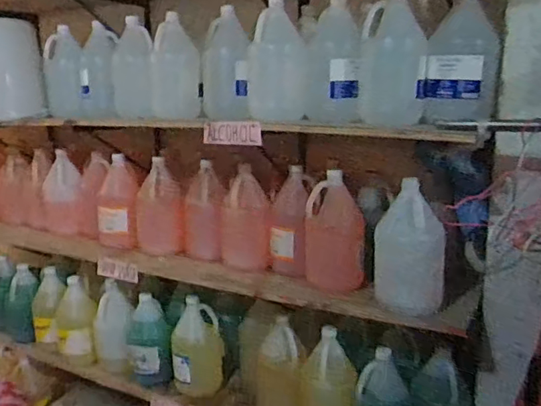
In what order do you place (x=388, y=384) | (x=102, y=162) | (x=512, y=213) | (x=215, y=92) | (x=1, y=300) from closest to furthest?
(x=512, y=213) < (x=388, y=384) < (x=215, y=92) < (x=102, y=162) < (x=1, y=300)

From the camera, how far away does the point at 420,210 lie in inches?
45.58

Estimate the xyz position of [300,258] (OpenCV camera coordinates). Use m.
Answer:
(0.084, 0.154, 1.441)

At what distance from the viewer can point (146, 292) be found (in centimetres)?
179.8

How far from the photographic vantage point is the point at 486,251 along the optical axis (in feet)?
4.017

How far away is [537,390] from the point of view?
0.962m

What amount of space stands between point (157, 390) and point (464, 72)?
4.369 ft

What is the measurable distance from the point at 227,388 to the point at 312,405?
0.339m

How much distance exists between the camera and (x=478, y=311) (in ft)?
4.354

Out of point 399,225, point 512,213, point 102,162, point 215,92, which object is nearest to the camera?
point 512,213

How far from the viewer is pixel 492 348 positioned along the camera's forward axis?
126.3 cm

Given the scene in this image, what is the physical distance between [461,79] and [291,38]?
0.425 meters

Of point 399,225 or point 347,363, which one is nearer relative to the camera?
point 399,225

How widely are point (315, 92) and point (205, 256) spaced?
615 millimetres

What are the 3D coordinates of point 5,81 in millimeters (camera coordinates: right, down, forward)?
(-947, -434, 1865)

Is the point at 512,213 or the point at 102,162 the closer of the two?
the point at 512,213

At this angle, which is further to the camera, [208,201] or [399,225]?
[208,201]

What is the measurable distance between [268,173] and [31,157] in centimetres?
103.1

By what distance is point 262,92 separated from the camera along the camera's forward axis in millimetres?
1402

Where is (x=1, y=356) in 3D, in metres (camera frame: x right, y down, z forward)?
(-1.124, 0.641, 2.179)

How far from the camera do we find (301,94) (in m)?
1.336

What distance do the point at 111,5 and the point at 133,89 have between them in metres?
0.282

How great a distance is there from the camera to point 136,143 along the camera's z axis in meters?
1.721
